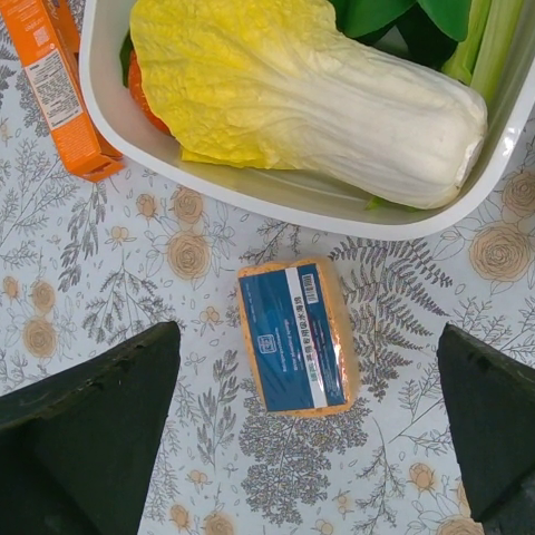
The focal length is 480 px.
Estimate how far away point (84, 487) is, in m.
0.089
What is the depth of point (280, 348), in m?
0.338
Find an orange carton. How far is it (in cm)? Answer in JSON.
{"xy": [39, 27], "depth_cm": 37.1}
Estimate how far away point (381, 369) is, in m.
0.355
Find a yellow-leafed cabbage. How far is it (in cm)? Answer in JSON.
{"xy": [275, 97], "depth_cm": 26.2}
